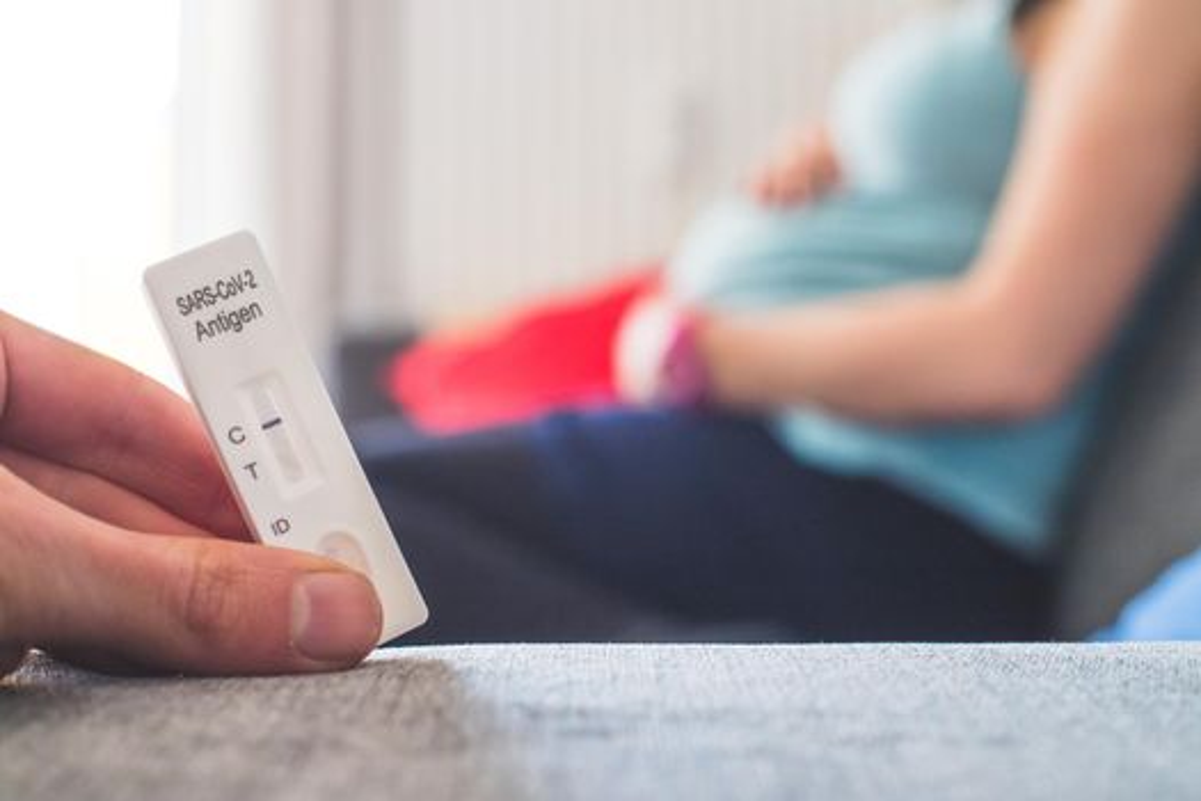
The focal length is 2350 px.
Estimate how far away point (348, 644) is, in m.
0.36
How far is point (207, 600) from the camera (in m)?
0.36
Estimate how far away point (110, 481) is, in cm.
40.1
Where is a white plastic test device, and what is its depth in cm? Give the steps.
Location: (275, 419)
Edge pixels: (184, 255), (399, 635)
Size in the image = √((399 − 184)² + (635 − 255)²) = 437 px
True size ≈ 6.9 cm
Distance = focal length × true size ÷ size in the image = 2350 × 6.9 ÷ 437 = 37.1 cm
